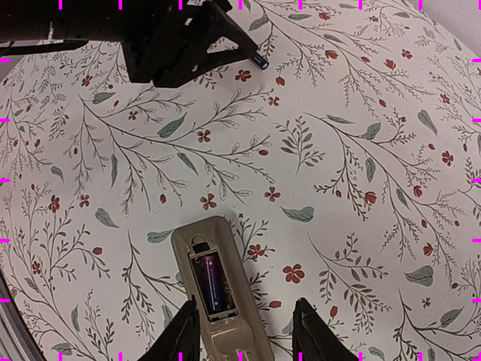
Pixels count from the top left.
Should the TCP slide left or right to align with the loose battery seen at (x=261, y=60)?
Right
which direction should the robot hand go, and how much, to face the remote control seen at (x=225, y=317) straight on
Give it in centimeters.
Left by 1.3 cm and down by 7.6 cm
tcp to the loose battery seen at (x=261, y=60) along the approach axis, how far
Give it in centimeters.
21.3 cm
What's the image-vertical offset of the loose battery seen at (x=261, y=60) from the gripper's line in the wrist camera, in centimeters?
Up by 9.3 cm
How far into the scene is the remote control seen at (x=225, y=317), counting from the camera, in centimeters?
16.8 cm
